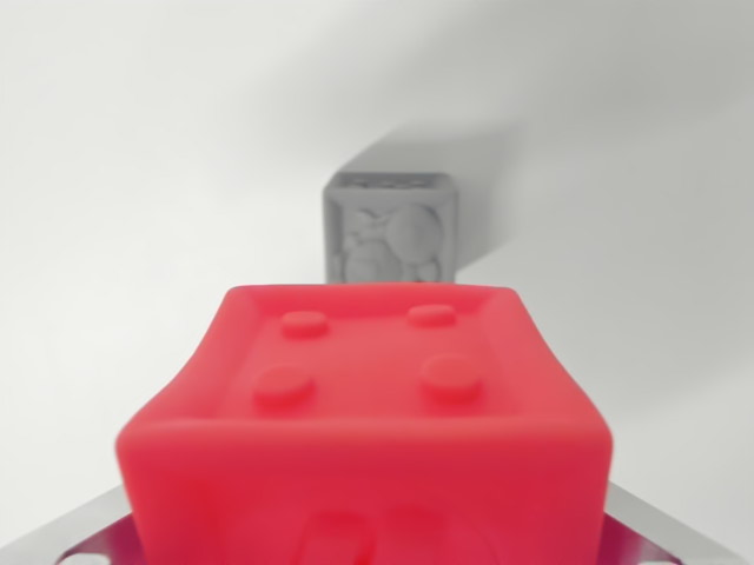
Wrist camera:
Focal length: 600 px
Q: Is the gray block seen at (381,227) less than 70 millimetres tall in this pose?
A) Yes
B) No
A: A)
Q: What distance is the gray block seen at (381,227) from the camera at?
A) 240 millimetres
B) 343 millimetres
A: A)
